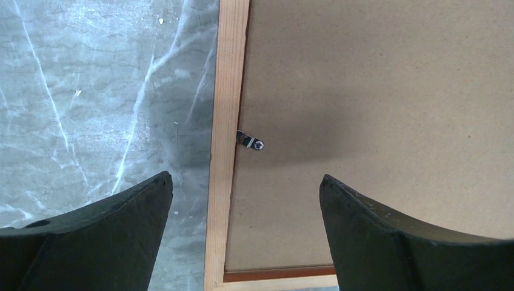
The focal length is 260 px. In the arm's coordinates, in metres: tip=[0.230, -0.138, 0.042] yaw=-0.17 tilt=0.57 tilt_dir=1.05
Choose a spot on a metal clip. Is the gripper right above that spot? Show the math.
Metal clip: pixel (254, 143)
Going straight down, the gripper lands at: (237, 155)
Gap right in the image ≈ 0.012 m
Gap up in the image ≈ 0.009 m
Image right, in the arm's axes = (cos(yaw), sin(yaw)) = (cos(-0.17), sin(-0.17)) = (0.986, -0.169)
Image up, in the arm's axes = (-sin(yaw), cos(yaw)) = (0.169, 0.986)
Move = gap right × image right + gap up × image up = 0.012 × (0.986, -0.169) + 0.009 × (0.169, 0.986) = (0.013, 0.007) m
New position = tip + move = (0.230, -0.138) + (0.013, 0.007) = (0.243, -0.131) m
Distance to move = √(0.013² + 0.007²) = 0.015 m
Lined up (within 0.02 m)? 0.015 < 0.02, so yes
